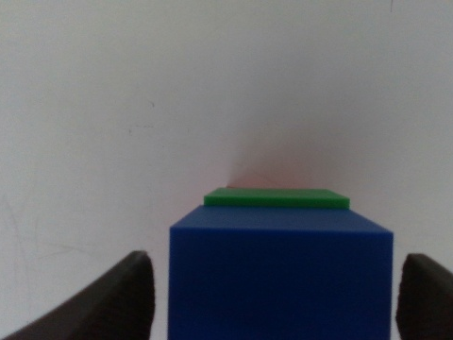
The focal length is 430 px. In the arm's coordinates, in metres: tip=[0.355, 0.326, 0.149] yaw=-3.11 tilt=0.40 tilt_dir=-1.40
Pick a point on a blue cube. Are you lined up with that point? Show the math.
Blue cube: at (280, 274)
Spot straight below the gripper: (276, 283)
Error right in the picture ~ 0.000 m
Error up in the picture ~ 0.003 m
Picture right, in the arm's axes = (cos(yaw), sin(yaw)) = (cos(-3.11), sin(-3.11)) = (-1.000, -0.032)
Picture up, in the arm's axes = (-sin(yaw), cos(yaw)) = (0.032, -1.000)
Move = error right * picture right + error up * picture up = 0.000 * (-1.000, -0.032) + 0.003 * (0.032, -1.000) = (0.000, -0.003) m
Target = tip + move = (0.355, 0.326) + (0.000, -0.003) = (0.355, 0.323) m
Length of the move = sqrt(0.000**2 + (-0.003)**2) = 0.003 m
Lined up (within 0.02 m)? 0.003 < 0.02, so yes
